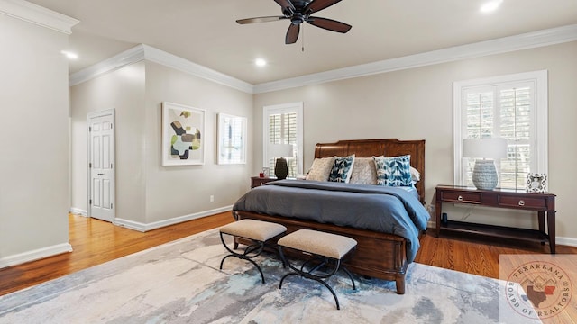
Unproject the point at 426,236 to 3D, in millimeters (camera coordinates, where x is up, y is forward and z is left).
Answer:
(-1102, 3908, -2051)

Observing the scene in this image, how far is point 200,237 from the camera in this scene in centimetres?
377

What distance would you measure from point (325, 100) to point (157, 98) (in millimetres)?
3039

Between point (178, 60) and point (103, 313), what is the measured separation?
12.6 ft

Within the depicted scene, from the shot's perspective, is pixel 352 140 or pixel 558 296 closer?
pixel 558 296

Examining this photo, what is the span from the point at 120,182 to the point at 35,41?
224 centimetres

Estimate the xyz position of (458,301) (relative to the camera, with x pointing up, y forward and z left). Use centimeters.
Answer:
(-112, 211, -136)

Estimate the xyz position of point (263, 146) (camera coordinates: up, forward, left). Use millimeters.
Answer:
(361, 6039, 568)

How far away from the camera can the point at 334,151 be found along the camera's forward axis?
497 centimetres

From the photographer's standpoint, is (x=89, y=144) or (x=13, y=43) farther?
(x=89, y=144)

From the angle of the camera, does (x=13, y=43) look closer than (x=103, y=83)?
Yes

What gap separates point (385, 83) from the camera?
4.66 m

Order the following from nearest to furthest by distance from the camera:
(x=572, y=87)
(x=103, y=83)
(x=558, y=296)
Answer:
(x=558, y=296) < (x=572, y=87) < (x=103, y=83)

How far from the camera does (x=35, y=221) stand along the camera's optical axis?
9.86ft

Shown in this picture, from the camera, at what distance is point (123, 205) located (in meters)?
4.40

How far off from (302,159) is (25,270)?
13.9 ft

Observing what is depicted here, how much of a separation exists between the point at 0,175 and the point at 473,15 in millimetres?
5527

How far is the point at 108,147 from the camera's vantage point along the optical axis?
466 cm

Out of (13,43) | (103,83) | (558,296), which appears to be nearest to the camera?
(558,296)

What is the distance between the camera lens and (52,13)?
9.95 ft

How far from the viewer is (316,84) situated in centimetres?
536

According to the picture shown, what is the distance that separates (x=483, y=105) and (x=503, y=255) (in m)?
2.11

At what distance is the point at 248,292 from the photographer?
7.42 feet
